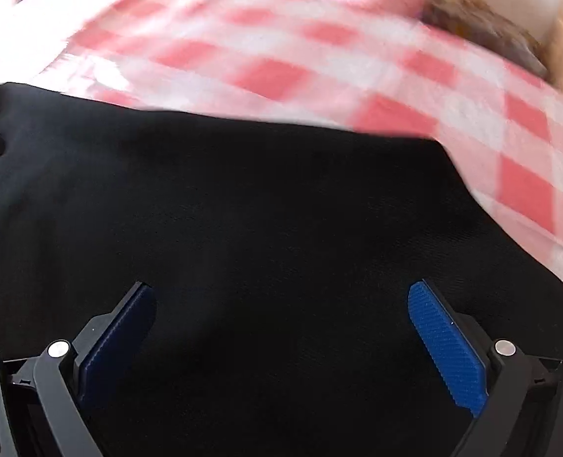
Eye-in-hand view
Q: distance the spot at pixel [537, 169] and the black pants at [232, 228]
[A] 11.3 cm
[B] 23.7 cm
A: B
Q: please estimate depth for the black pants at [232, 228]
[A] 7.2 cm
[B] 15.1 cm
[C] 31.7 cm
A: B
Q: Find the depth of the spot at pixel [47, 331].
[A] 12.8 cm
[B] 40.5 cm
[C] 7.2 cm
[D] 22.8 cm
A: A
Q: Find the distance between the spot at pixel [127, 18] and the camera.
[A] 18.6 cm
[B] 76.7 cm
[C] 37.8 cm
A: C
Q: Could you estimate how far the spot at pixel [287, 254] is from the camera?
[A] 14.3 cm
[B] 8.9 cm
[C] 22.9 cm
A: A
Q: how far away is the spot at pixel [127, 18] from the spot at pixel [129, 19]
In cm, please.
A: 1.1 cm.
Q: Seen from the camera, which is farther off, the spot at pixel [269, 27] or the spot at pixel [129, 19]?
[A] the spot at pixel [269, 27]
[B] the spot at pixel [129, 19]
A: B
